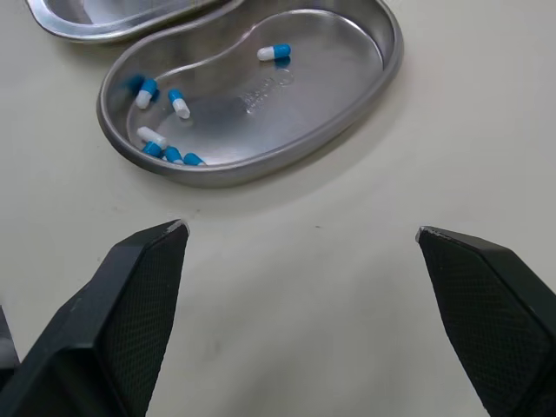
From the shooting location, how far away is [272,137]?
18.8 centimetres

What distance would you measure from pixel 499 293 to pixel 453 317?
0.068 feet

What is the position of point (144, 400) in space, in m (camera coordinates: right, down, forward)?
(-0.026, 0.039, 0.068)

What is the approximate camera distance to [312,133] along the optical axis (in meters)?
0.160

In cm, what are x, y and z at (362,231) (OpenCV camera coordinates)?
(4.2, 0.9, 16.0)

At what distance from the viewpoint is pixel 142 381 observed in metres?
0.067

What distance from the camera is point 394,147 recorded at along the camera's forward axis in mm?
184

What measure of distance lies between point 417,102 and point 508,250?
0.486 ft

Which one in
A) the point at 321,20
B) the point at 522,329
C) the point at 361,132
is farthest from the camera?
the point at 321,20

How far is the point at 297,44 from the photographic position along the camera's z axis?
0.725 feet

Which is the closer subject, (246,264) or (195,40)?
(246,264)

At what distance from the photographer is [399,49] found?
0.182 meters

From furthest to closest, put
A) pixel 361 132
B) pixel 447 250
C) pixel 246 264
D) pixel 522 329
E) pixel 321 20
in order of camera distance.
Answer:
pixel 321 20 > pixel 361 132 > pixel 246 264 > pixel 447 250 > pixel 522 329

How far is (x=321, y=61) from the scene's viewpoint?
0.216 meters

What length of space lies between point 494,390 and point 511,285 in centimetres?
2.3

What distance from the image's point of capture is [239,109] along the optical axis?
0.657 feet

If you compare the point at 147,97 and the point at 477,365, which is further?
the point at 147,97

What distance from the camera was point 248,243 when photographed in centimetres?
16.0

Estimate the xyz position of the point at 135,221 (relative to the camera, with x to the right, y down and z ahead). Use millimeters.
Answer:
(-70, 5, 170)

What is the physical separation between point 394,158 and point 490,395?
0.132m

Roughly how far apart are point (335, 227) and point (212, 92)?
0.373ft

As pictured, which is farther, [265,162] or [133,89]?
[133,89]

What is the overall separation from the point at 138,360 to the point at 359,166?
144 mm
